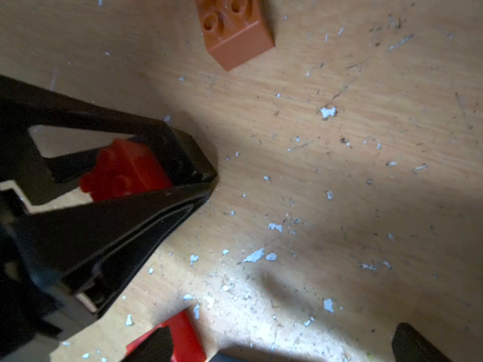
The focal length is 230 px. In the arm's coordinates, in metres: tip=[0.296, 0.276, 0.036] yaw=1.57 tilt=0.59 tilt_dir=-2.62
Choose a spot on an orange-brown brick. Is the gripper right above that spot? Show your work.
Orange-brown brick: pixel (234, 23)
Going straight down, the gripper lands at: (295, 310)
Offset right in the image ≈ -0.026 m
Offset up in the image ≈ 0.135 m
Image right, in the arm's axes = (cos(yaw), sin(yaw)) = (cos(1.57), sin(1.57)) = (0.001, 1.000)
Image up, in the arm's axes = (-sin(yaw), cos(yaw)) = (-1.000, 0.001)
Move = offset right × image right + offset up × image up = -0.026 × (0.001, 1.000) + 0.135 × (-1.000, 0.001) = (-0.135, -0.026) m
New position = tip + move = (0.296, 0.276) + (-0.135, -0.026) = (0.161, 0.250) m
Length of the move = √((-0.135)² + (-0.026)²) = 0.137 m
Lined up (within 0.02 m)? 0.137 ≥ 0.02, so no
